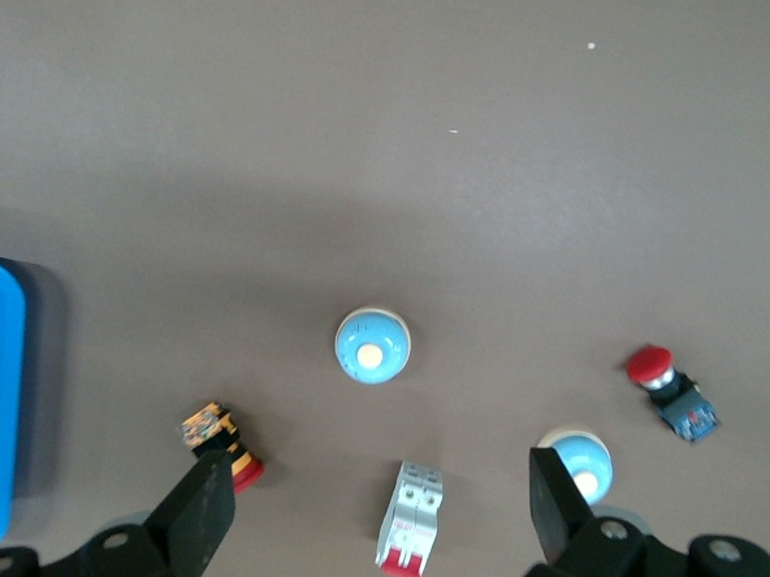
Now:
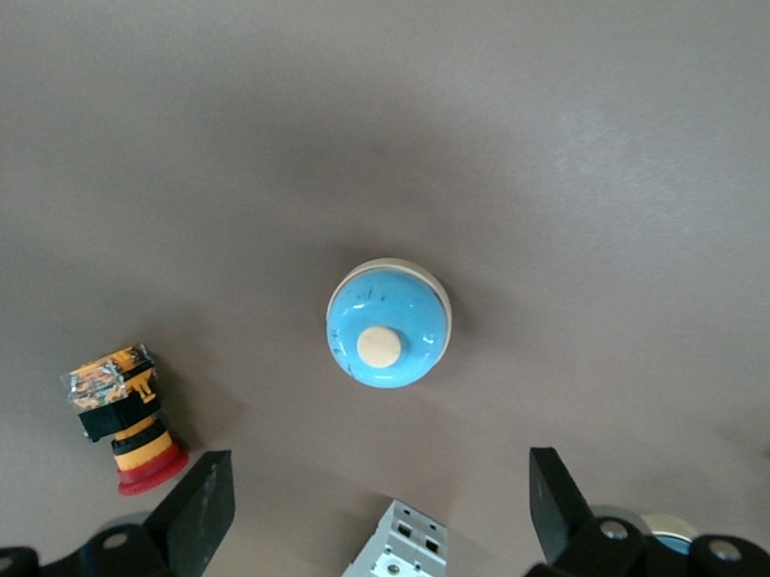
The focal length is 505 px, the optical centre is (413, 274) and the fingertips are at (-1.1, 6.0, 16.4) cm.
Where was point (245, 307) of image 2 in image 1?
[282, 357]
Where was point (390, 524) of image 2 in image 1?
[403, 479]
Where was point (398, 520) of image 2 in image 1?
[407, 475]
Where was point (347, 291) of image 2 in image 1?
[344, 330]
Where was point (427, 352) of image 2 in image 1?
[398, 355]
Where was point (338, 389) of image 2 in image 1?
[351, 394]
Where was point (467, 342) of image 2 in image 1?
[422, 345]
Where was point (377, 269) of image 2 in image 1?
[359, 314]
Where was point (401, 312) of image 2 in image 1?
[378, 334]
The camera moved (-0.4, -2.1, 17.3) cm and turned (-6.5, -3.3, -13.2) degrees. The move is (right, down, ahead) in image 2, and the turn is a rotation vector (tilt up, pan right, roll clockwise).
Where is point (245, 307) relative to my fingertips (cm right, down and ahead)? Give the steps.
Same point in image 1: (282, 357)
Lens distortion: small
With the camera's turn undone = (282, 357) rotated by (6.5, 3.3, 13.2) degrees = (305, 271)
Shift in x = 305 − 245 = 60 px
Pixels from centre = 305 − 413 = -108 px
Depth = (focal length × move right − pixels from centre × move ahead) ÷ shift = (505 × (-0.4) − (-108) × 17.3) ÷ 60 = (-202 − (-1868.4)) ÷ 60 = 1666.4 ÷ 60 = 27.8 cm
Right of the camera = (x − centre x) × depth ÷ focal length = (245 − 413) × 27.8 ÷ 505 = -9.2 cm
Down from the camera = (y − centre y) × depth ÷ focal length = (307 − 274) × 27.8 ÷ 505 = 1.8 cm
From the fingertips = (right, down, depth) − fingertips = (-9.2, 1.8, 27.8) − (-1.1, 6.0, 16.4) = (-8.1, -4.2, 11.4) cm
Between the fingers? no
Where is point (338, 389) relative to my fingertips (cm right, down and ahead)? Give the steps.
Same point in image 1: (351, 394)
Lens distortion: small
With the camera's turn undone = (351, 394) rotated by (6.5, 3.3, 13.2) degrees = (362, 321)
Shift in y = 321 − 389 = -68 px
Pixels from centre = 321 − 274 = 47 px
Depth = (focal length × move down − pixels from centre × move ahead) ÷ shift = (505 × (-2.1) − 47 × 17.3) ÷ (-68) = (-1060.5 − 813.1) ÷ (-68) = -1873.6 ÷ (-68) = 27.6 cm
Right of the camera = (x − centre x) × depth ÷ focal length = (338 − 413) × 27.6 ÷ 505 = -4.1 cm
Down from the camera = (y − centre y) × depth ÷ focal length = (389 − 274) × 27.6 ÷ 505 = 6.3 cm
From the fingertips = (right, down, depth) − fingertips = (-4.1, 6.3, 27.6) − (-1.1, 6.0, 16.4) = (-3.0, 0.3, 11.2) cm
Between the fingers? no
